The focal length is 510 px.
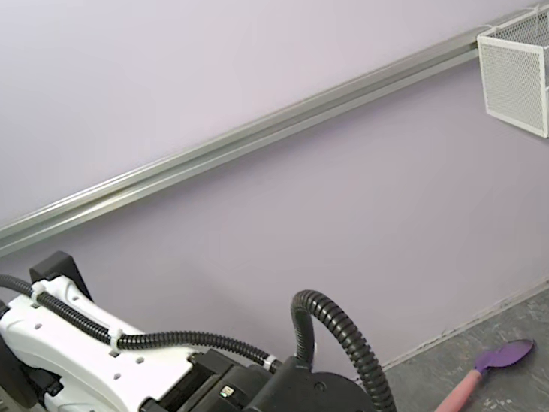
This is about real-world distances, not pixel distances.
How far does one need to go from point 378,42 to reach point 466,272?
1.199 ft

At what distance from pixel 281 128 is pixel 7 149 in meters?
0.318

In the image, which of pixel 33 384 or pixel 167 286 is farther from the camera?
pixel 167 286

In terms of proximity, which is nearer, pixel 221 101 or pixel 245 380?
pixel 245 380

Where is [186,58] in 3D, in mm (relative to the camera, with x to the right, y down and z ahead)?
(-97, -160, 660)

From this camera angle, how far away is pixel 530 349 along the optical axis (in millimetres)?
647

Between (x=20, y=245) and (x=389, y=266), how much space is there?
1.620 feet

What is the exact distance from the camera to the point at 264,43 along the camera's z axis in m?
0.666

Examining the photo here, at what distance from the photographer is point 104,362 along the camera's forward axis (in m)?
0.401

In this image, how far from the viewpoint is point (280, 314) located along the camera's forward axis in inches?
30.14

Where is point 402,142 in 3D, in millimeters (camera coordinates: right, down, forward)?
(189, -84, 723)

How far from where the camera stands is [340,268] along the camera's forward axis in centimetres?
75.9

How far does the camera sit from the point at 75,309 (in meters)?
0.455

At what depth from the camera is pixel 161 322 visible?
0.742 metres

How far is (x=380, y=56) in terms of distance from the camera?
2.263 ft

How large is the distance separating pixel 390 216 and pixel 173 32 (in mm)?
364

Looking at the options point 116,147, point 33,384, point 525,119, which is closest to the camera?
point 33,384

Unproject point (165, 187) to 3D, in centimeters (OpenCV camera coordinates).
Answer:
(-12.9, -1.7, 67.1)

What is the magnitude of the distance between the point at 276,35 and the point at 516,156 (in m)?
0.399

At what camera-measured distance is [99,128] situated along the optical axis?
0.668 metres

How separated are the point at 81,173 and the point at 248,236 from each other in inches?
8.53

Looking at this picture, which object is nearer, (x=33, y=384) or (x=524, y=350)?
(x=33, y=384)

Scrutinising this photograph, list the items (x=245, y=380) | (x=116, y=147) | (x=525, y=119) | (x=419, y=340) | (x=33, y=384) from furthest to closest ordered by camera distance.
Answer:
(x=419, y=340) > (x=116, y=147) > (x=525, y=119) > (x=33, y=384) > (x=245, y=380)
